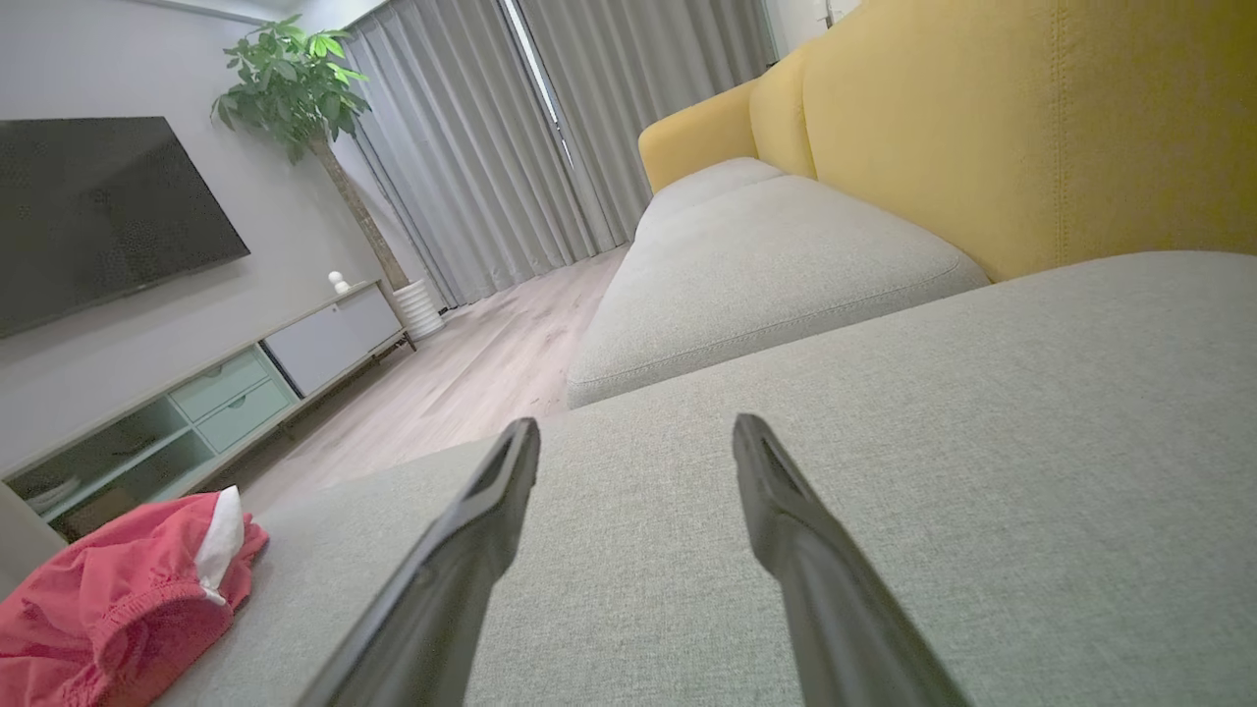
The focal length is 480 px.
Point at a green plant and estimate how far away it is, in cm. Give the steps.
Pixel: (290, 99)
Edge pixels: (222, 120), (339, 64)
Apparent size = sqrt((339 - 222)^2 + (120 - 64)^2) = 130 px
Real size: about 71.4 cm
Distance from the camera = focal length * real size / apparent size = 480 * 71.4 / 130 = 263.6 cm
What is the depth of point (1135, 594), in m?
0.175
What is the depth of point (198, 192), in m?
2.244
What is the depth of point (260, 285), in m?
2.542
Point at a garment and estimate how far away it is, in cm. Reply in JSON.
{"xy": [115, 615], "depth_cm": 30.3}
